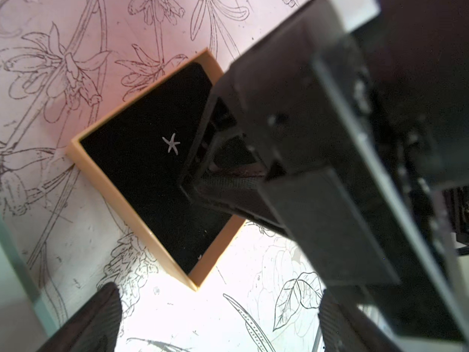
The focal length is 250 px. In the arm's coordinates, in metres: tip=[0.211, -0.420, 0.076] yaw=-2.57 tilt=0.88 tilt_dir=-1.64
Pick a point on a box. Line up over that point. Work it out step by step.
Box: pixel (129, 153)
Spot straight below the gripper: (156, 267)
Error right in the image ~ -0.026 m
Error up in the image ~ 0.056 m
Image right, in the arm's axes = (cos(yaw), sin(yaw)) = (cos(-2.57), sin(-2.57)) = (-0.841, -0.541)
Image up, in the arm's axes = (-sin(yaw), cos(yaw)) = (0.541, -0.841)
Move = error right * image right + error up * image up = -0.026 * (-0.841, -0.541) + 0.056 * (0.541, -0.841) = (0.052, -0.033) m
New position = tip + move = (0.211, -0.420) + (0.052, -0.033) = (0.263, -0.453) m
Distance to move = sqrt(0.052**2 + (-0.033)**2) = 0.062 m
Already lined up (within 0.02 m)? 0.062 >= 0.02, so no
